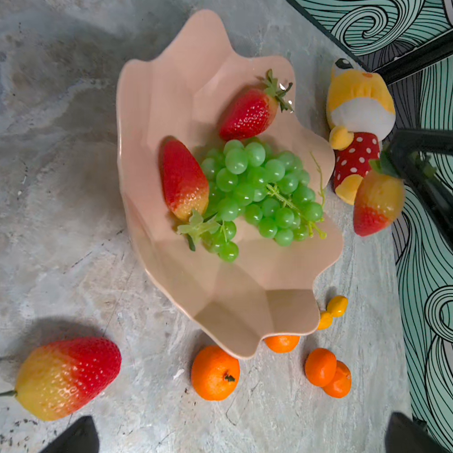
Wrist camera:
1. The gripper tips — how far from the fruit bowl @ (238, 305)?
approx. 16.8 cm
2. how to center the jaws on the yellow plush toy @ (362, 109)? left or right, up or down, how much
right by 17.2 cm / up by 6.9 cm
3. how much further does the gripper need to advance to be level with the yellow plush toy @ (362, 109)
approx. 39.7 cm
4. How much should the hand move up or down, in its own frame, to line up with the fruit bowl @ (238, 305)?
down by 6.6 cm
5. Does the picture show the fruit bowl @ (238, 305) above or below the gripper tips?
above
